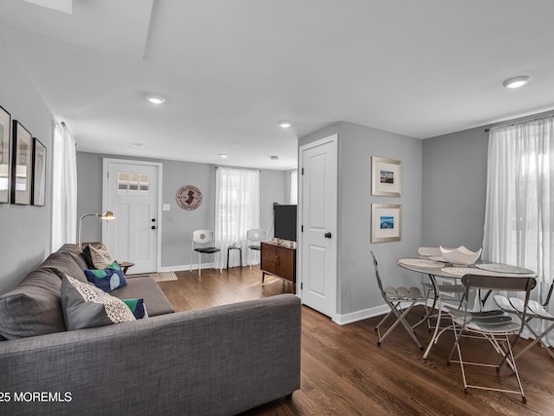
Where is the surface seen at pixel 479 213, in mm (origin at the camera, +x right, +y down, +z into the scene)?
(2421, 70, 3371)

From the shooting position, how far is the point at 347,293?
3.35 m

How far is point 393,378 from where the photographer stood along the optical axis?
2.19 metres

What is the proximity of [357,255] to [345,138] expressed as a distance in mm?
1383

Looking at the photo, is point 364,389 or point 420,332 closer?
point 364,389

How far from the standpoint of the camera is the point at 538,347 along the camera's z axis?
271 centimetres

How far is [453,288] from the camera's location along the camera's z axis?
3063 mm

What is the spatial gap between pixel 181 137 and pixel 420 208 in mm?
3527

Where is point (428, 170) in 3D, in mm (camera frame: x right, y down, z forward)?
(2109, -513, 3936)

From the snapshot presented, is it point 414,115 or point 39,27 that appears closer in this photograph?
point 39,27

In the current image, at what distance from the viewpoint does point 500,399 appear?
6.32ft

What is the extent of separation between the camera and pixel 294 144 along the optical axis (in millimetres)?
4470

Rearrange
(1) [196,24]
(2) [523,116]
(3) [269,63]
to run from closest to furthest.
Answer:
1. (1) [196,24]
2. (3) [269,63]
3. (2) [523,116]

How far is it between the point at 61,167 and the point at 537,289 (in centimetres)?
537

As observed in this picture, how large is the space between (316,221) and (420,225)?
155cm

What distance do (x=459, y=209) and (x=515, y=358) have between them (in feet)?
6.05

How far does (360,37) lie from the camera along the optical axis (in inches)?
66.7

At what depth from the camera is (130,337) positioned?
1.41 metres

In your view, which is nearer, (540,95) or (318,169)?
(540,95)

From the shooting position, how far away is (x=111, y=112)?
3.14 metres

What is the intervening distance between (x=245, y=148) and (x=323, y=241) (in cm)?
217

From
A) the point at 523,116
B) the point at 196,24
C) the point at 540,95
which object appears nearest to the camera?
the point at 196,24

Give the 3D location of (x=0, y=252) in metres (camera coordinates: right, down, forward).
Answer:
(-1.63, 0.26, 1.76)
